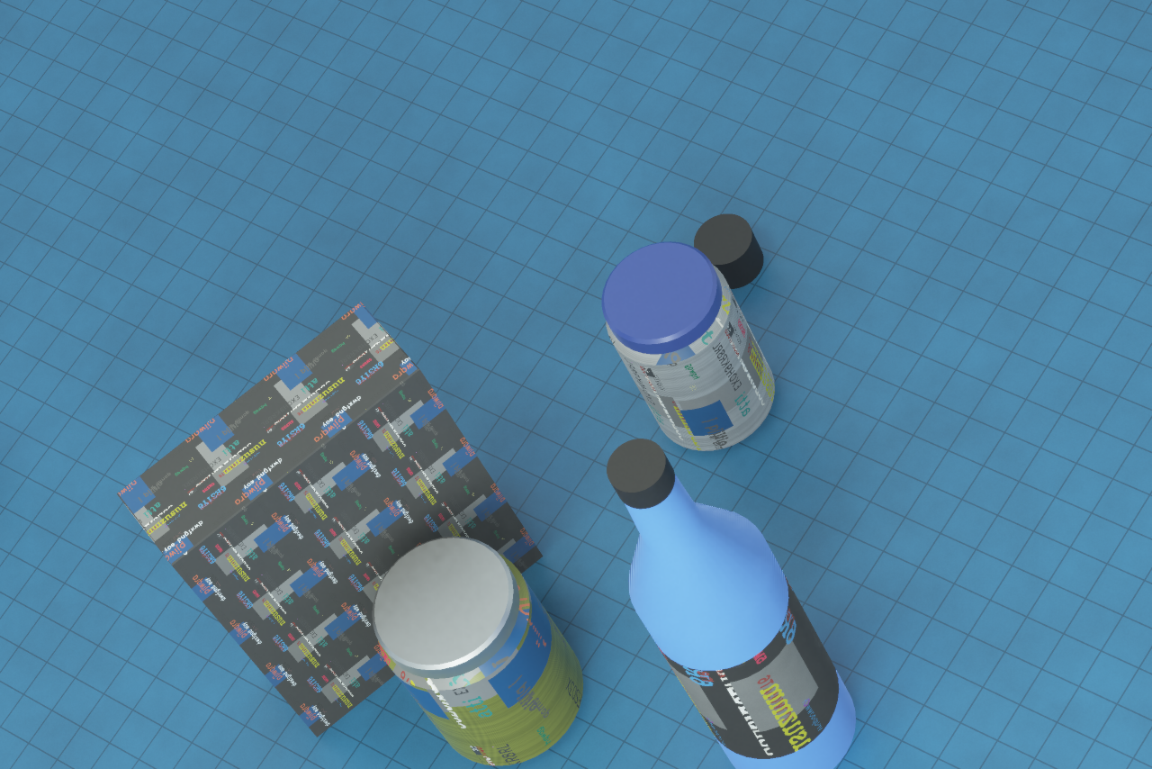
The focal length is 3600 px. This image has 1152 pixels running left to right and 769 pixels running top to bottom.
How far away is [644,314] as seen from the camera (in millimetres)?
2014

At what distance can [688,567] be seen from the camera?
1802 mm

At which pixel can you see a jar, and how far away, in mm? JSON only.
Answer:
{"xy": [688, 346], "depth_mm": 2013}

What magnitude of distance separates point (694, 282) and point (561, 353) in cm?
17.9

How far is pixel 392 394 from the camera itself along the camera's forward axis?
1.926 metres

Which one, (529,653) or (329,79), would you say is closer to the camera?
(529,653)

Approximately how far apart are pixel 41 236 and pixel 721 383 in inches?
20.92

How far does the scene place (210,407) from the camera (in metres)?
2.231

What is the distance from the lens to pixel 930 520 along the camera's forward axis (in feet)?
6.686

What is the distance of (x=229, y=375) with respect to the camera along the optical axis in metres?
2.239

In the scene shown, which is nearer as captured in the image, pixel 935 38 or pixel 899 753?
pixel 899 753

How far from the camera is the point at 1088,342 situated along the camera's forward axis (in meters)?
2.066

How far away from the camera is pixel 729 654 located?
1844 millimetres

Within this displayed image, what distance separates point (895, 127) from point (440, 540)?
41.5 centimetres

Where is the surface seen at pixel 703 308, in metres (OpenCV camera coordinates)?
(0.071, -0.042, 2.004)

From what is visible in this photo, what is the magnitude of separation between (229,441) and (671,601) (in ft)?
0.905

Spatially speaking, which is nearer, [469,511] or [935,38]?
[469,511]

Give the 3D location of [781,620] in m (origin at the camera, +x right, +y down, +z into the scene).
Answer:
(0.106, 0.122, 1.858)
